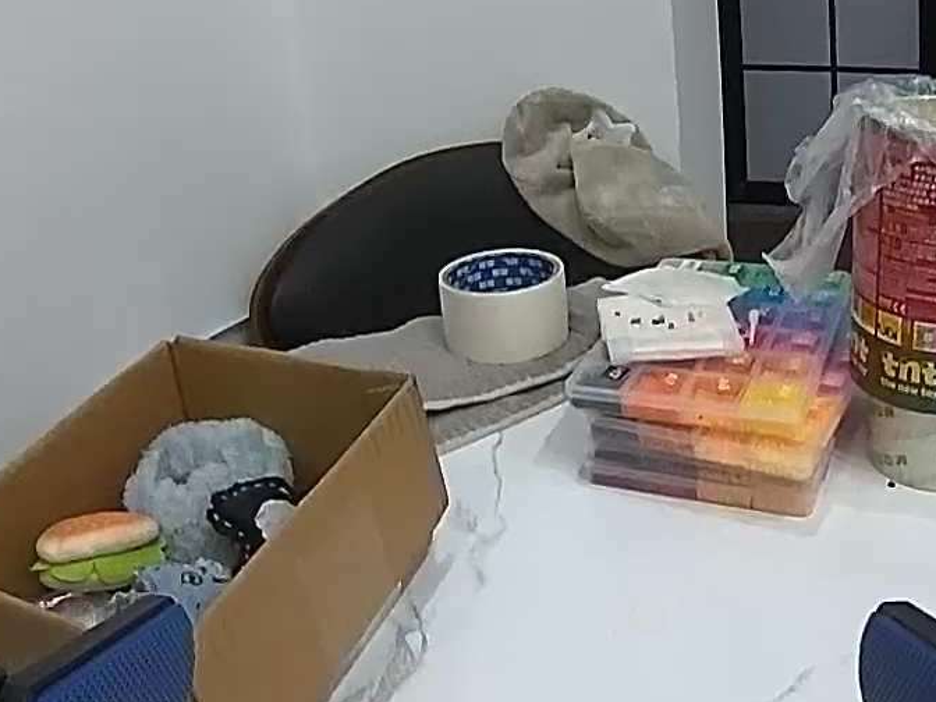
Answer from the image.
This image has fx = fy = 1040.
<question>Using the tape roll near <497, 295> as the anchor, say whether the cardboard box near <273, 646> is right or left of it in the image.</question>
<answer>Left</answer>
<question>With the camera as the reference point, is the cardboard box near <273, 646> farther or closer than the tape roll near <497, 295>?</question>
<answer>Closer</answer>
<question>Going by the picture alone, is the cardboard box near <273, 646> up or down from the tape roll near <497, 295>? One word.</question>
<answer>Down</answer>
